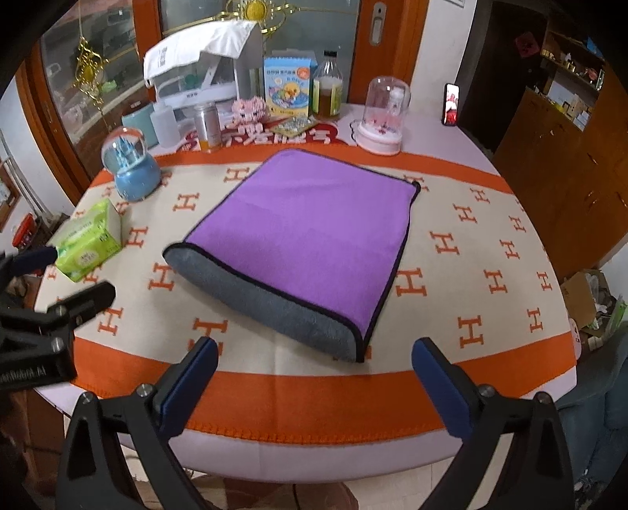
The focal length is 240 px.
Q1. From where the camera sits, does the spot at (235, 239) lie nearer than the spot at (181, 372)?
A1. no

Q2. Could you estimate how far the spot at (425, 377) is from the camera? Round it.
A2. 0.09 m

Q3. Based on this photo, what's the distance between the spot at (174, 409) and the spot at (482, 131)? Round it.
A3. 3.25 m

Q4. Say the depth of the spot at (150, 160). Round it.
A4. 0.35 m

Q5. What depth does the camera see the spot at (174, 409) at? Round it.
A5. 0.06 m

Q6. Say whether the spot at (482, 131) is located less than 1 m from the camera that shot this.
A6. no

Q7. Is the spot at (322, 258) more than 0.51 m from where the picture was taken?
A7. no

